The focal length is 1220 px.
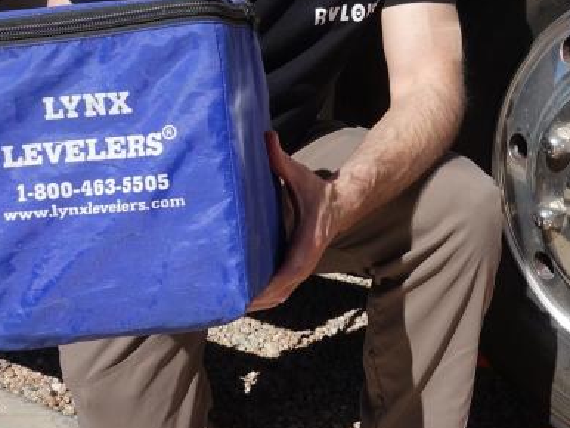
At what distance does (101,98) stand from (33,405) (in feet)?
3.48

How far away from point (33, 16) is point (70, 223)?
0.23 m

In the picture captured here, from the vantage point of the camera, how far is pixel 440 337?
1.87 meters

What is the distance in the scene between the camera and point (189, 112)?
1.35m

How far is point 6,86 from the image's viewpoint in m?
1.37

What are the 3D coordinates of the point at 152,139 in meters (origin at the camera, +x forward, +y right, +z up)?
(1.36, -0.15, 0.08)

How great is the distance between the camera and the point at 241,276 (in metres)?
1.36

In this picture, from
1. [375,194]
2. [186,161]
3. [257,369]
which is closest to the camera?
[186,161]

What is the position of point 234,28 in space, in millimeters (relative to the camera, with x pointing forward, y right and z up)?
(1389, -58, 212)

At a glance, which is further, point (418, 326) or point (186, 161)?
point (418, 326)

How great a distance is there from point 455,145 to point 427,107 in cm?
30

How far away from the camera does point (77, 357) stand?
6.19 feet

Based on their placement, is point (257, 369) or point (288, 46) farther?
point (257, 369)

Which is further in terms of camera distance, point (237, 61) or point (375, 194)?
point (375, 194)

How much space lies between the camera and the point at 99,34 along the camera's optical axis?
4.45ft

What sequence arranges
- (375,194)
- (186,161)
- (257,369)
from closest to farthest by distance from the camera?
(186,161) < (375,194) < (257,369)

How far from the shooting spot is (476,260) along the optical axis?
184 cm

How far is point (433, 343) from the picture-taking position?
6.15 ft

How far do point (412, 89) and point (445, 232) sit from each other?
23 centimetres

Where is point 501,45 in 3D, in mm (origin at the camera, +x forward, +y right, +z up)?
(2054, 371, 289)

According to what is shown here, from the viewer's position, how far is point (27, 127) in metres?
1.38

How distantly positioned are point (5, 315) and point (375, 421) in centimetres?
71

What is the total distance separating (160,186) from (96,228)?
0.09m
